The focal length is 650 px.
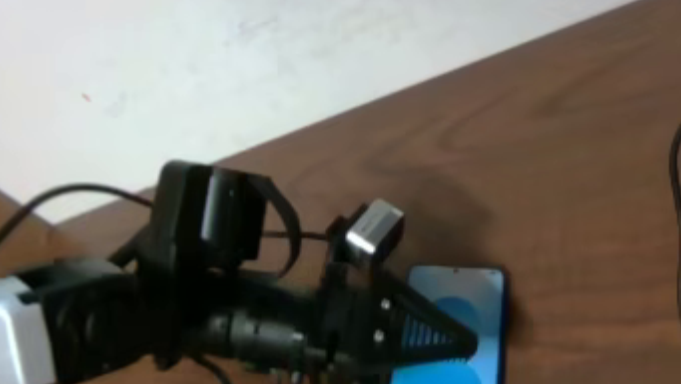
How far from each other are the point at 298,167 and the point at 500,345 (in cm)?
38.7

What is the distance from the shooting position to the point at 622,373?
0.374 meters

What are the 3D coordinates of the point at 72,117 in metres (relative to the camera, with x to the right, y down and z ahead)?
(-0.356, -0.099, 0.908)

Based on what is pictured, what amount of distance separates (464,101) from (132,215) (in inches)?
21.93

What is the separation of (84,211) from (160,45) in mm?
452

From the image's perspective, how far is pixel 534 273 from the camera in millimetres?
459

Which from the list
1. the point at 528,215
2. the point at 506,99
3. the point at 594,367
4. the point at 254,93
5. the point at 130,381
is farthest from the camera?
the point at 254,93

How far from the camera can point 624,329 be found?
39.0 centimetres

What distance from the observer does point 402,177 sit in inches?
24.52

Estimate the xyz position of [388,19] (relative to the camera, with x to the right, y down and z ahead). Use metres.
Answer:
(0.049, -0.171, 0.648)

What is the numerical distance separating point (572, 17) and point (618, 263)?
27.3 centimetres

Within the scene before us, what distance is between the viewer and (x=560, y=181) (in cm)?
49.6

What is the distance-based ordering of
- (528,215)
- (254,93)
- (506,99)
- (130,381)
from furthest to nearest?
1. (254,93)
2. (130,381)
3. (506,99)
4. (528,215)

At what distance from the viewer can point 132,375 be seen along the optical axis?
0.716 m

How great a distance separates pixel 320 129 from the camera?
0.775m

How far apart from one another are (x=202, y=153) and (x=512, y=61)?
45.1 centimetres

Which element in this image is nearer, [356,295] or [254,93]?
[356,295]

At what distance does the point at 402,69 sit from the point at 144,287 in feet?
1.310

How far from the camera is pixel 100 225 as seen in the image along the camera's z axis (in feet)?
3.377

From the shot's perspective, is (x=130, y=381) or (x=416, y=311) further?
(x=130, y=381)

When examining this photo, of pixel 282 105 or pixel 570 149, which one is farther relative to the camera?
pixel 282 105

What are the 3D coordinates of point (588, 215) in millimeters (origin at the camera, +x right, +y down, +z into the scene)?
(182, 17, 459)

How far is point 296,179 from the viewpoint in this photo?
745 mm
